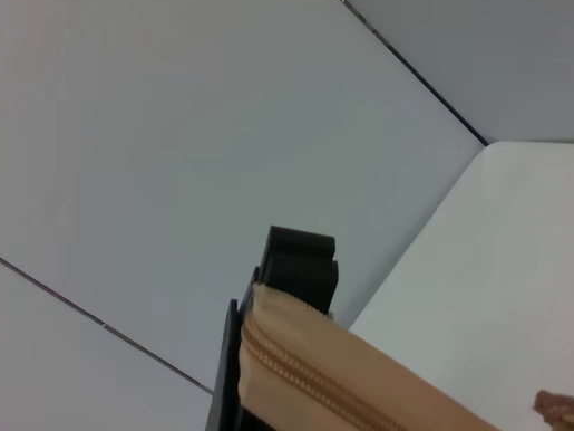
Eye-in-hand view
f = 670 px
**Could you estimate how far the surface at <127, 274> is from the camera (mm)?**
Somewhere near 679 millimeters.

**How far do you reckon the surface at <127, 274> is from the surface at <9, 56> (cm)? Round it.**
Best guess: 23 centimeters.

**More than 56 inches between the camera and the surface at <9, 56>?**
No.

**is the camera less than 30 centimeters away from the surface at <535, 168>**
No.

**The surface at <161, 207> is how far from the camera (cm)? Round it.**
About 68 centimeters.

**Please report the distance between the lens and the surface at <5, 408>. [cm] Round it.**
The camera is 67 centimeters from the surface at <5, 408>.

